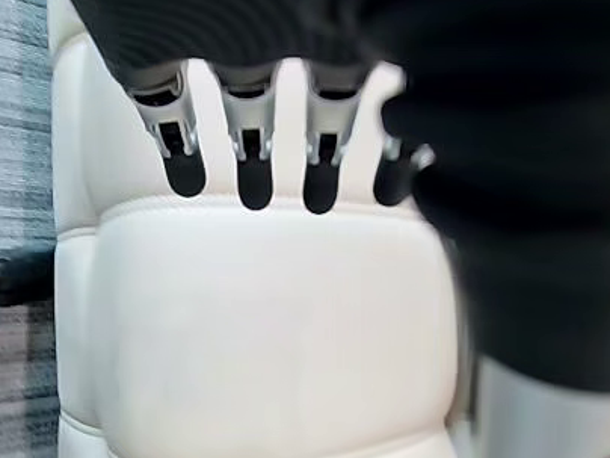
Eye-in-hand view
What's the extra depth of pixel (x=186, y=37) beyond pixel (x=402, y=97)? Answer: 22 mm.
how far is it pixel (x=216, y=24) to pixel (x=402, y=97) Answer: 35 mm.
How far does the camera sit from pixel (x=310, y=29)? Answer: 77 mm.
Estimate the distance between the camera and pixel (x=216, y=24). Answer: 79 mm.
Work out how far pixel (x=310, y=29) is from pixel (x=337, y=247). Answer: 289 mm.
how far away is pixel (x=337, y=247) from the camera in this shot Answer: 361 mm.
